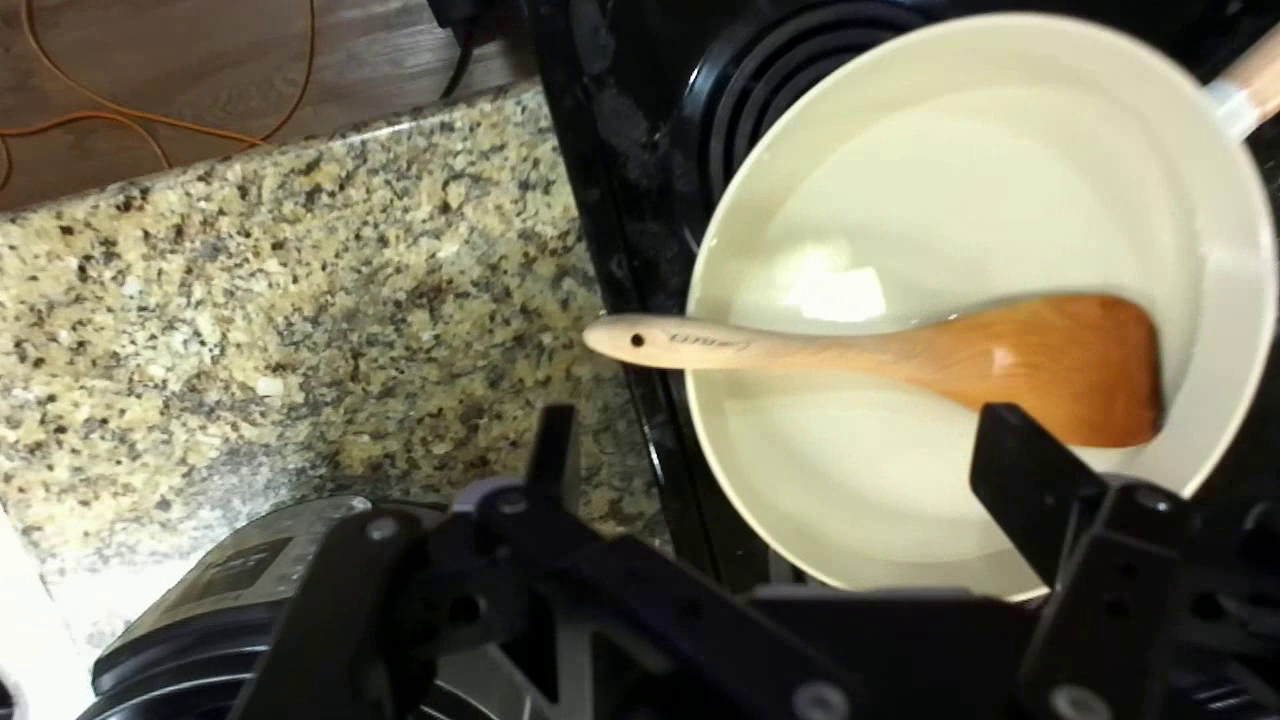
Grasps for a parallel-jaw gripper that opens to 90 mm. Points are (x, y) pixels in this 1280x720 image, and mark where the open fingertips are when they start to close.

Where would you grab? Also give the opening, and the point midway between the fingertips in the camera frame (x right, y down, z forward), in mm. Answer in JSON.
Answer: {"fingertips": [[838, 390], [848, 309]], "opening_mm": 41, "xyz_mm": [97, -5, 358]}

